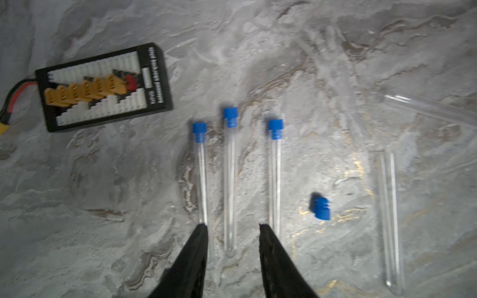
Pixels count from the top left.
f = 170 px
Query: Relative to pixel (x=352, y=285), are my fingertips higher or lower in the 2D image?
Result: Higher
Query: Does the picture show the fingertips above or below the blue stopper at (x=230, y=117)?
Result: Below
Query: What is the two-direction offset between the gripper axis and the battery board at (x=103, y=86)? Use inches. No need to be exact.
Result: Left by 5 inches, then up by 2 inches
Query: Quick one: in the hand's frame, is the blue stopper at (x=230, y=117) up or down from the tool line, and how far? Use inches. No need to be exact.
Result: Up by 1 inch
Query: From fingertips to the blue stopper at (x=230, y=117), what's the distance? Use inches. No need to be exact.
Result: 5 inches
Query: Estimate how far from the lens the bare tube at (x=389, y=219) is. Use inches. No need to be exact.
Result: 7 inches
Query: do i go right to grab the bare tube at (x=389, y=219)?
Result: Yes
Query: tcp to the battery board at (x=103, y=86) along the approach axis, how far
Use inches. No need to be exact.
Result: 5 inches
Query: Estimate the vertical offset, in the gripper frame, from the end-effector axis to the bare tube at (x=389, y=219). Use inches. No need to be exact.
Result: Down by 3 inches
